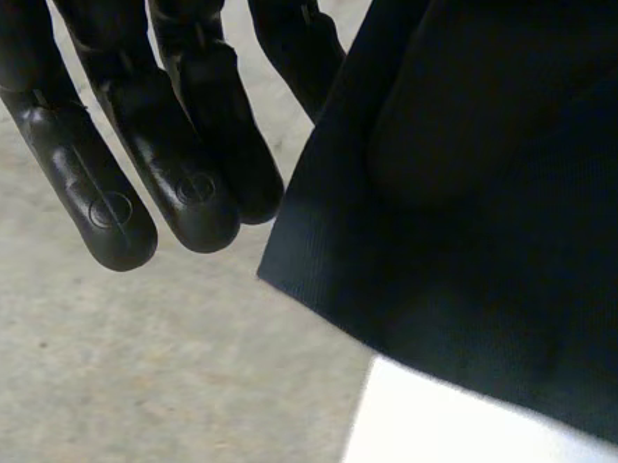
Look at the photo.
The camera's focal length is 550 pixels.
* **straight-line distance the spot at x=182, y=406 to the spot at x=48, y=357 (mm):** 137
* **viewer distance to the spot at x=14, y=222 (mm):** 513
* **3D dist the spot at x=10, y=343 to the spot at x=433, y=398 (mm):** 386
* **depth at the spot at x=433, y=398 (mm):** 412
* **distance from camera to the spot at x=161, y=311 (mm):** 532
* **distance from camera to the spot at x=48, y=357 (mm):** 500
